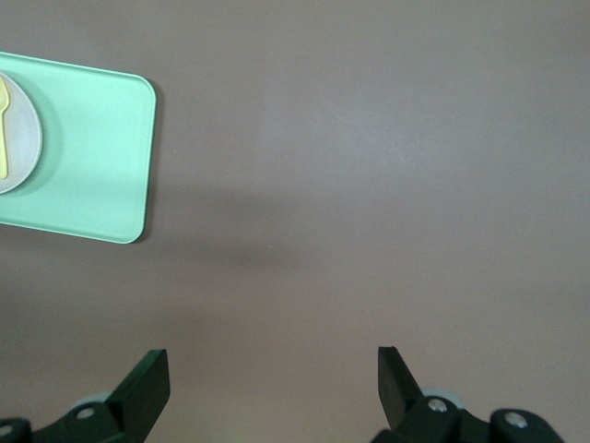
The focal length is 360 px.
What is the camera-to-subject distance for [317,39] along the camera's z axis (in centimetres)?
52.6

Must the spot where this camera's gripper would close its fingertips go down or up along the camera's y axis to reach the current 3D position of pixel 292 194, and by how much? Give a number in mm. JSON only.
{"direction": "up", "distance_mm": 105}

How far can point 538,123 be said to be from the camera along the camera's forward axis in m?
0.53

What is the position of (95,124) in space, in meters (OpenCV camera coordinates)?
(-0.318, -0.155, 0.557)

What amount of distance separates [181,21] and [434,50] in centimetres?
38.0

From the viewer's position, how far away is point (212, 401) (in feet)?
2.07

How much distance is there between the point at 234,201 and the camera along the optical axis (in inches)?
22.49

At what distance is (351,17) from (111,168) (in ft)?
1.43

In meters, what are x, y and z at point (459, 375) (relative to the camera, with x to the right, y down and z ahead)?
(0.278, 0.260, 0.606)

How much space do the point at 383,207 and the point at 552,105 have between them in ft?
0.95

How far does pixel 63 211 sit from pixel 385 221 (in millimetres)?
526

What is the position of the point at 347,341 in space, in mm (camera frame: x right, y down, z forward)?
(84, 201, 603)

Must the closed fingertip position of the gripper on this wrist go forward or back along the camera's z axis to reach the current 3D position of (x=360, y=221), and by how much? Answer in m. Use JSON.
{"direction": "forward", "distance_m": 0.406}

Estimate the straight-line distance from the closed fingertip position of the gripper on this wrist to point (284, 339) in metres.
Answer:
0.46

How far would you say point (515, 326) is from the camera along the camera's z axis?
0.59 metres

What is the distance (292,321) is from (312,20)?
47.1cm

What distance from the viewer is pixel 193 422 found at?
0.64 metres

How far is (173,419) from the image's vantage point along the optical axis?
25.19 inches

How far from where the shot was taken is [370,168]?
555 mm

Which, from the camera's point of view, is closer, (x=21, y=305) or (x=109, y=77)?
(x=109, y=77)

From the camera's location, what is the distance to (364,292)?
58.8 centimetres

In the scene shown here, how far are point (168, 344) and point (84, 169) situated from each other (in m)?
0.32

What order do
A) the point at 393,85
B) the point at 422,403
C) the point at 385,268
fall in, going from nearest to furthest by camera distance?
the point at 422,403 < the point at 393,85 < the point at 385,268

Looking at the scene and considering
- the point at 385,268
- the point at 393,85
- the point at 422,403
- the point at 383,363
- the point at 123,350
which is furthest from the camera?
the point at 123,350

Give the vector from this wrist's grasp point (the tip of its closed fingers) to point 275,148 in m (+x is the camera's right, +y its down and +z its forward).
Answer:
(-0.024, -0.176, 0.391)

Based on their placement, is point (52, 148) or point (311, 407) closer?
point (52, 148)

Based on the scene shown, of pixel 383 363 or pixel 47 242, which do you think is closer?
pixel 383 363
